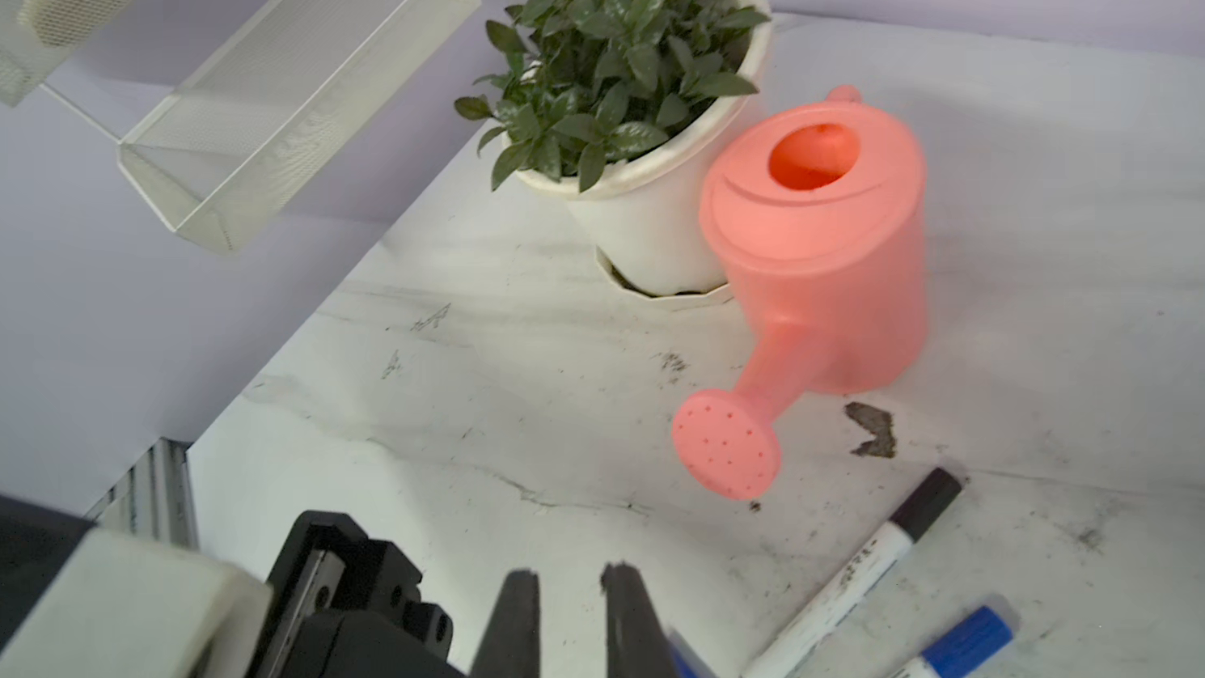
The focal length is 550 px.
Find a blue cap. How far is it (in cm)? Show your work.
Pixel: (984, 633)
Opposite edges: (935, 671), (1001, 619)
Size in the image = √((1001 - 935)² + (671 - 619)²) = 84 px
Actual size ≈ 3.3 cm
Depth = focal length · actual size / size in the image = 550 · 3.3 / 84 = 21.6 cm
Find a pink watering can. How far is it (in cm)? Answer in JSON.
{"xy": [849, 188], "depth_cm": 23.2}
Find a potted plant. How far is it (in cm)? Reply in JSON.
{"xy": [628, 84], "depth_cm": 26.6}
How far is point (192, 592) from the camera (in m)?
0.073
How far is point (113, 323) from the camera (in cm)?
56.2
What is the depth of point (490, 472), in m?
0.394
